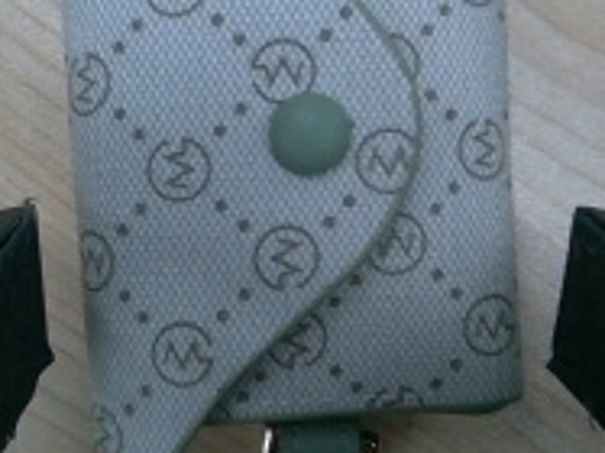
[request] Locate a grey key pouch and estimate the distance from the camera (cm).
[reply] (283,53), 9.0 centimetres
